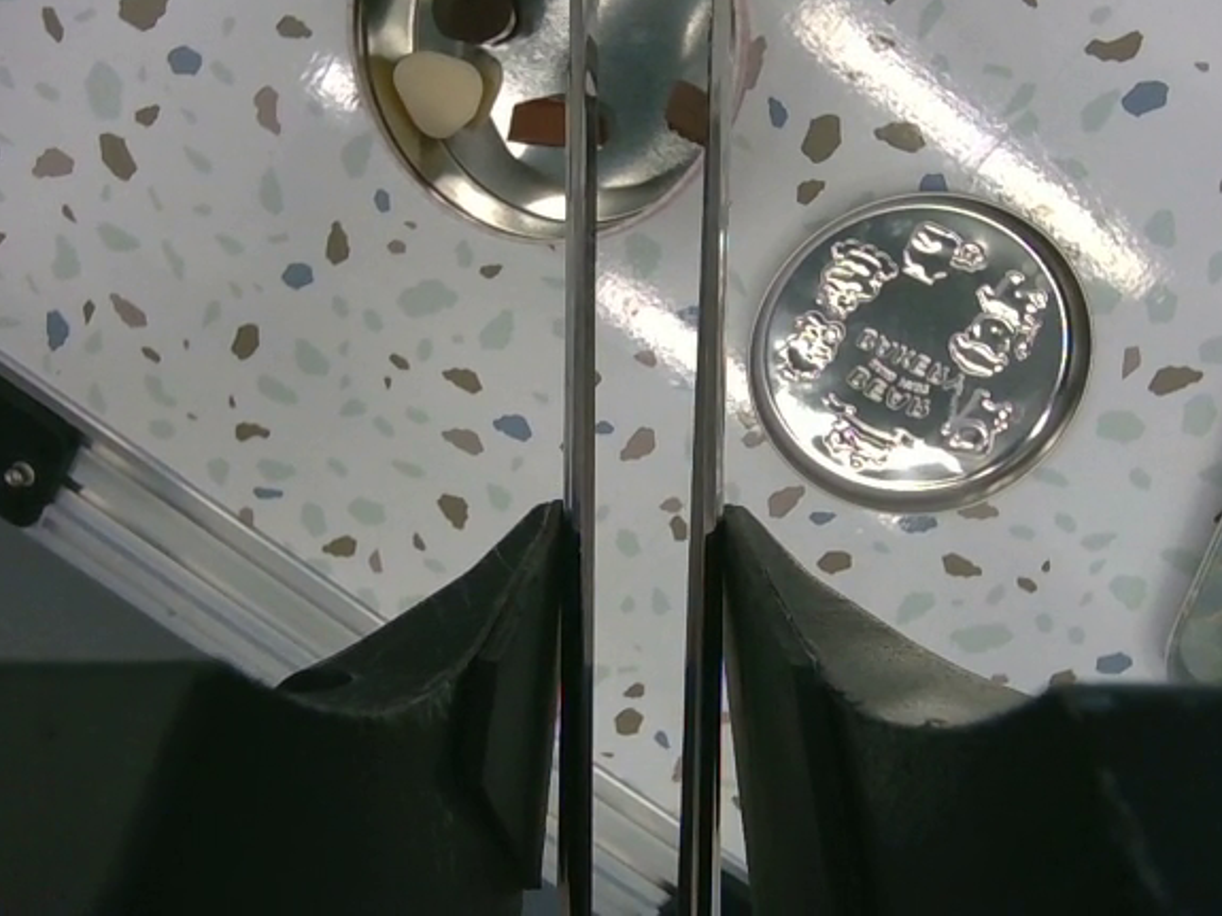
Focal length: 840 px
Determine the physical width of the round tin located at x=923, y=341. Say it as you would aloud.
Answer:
fourteen centimetres
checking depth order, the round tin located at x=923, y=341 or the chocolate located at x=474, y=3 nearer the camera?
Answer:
the chocolate
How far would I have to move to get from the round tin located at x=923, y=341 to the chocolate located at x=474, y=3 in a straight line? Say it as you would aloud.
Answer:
twenty-two centimetres
